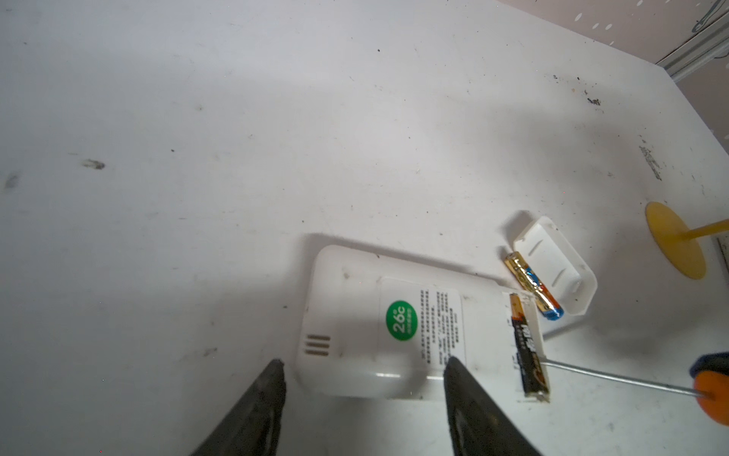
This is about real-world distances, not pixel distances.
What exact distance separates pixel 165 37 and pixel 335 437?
20.4 centimetres

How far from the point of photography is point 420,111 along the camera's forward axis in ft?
0.616

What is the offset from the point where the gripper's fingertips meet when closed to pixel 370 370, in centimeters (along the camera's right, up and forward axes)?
(0.3, -0.1, 0.3)

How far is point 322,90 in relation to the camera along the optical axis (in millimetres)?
163

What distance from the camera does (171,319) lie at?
96 millimetres

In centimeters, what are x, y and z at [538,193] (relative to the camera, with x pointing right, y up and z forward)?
(13.7, 2.1, 20.0)

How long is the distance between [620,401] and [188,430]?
226 mm

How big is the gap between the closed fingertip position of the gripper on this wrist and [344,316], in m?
0.019

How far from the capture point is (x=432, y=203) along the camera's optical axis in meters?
0.158

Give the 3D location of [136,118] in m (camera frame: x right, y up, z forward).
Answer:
(-0.105, 0.045, 0.118)

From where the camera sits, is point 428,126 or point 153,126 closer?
point 153,126

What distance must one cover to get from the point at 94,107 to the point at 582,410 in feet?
0.932

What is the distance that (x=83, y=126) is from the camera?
0.110 meters

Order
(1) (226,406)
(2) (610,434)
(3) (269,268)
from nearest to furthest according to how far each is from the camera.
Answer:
(1) (226,406), (3) (269,268), (2) (610,434)

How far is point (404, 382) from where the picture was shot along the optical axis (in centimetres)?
9.9

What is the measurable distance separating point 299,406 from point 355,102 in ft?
0.519

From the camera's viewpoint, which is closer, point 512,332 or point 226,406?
point 226,406

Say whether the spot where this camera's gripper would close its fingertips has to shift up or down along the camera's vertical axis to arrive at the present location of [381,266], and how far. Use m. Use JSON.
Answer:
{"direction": "up", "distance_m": 0.032}

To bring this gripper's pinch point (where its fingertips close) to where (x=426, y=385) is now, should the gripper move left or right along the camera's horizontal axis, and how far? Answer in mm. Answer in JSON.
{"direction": "right", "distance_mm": 26}

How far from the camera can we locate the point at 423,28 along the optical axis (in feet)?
0.783

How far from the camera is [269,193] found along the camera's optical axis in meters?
0.126

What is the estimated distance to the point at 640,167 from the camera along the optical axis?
0.287 meters

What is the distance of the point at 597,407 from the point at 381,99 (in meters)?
0.219

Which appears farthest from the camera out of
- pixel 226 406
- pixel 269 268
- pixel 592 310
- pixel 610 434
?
pixel 592 310

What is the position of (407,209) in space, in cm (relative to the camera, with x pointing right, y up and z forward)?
(2.6, 0.7, 14.9)

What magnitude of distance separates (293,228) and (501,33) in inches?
13.03

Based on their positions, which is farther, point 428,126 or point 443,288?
point 428,126
